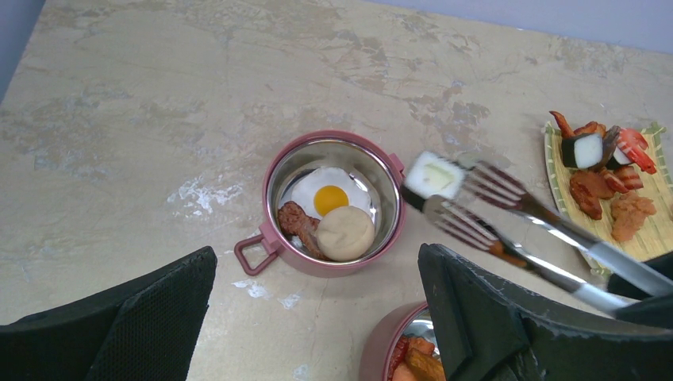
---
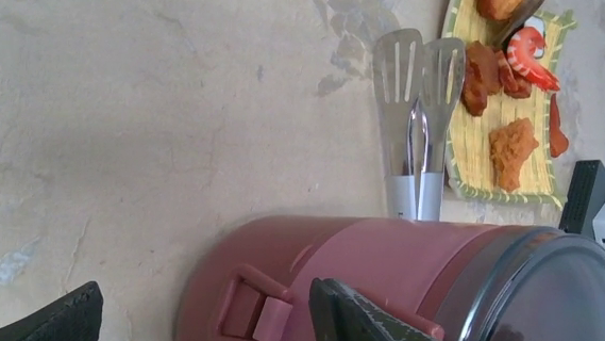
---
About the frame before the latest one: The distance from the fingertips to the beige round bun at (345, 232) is 0.18m.
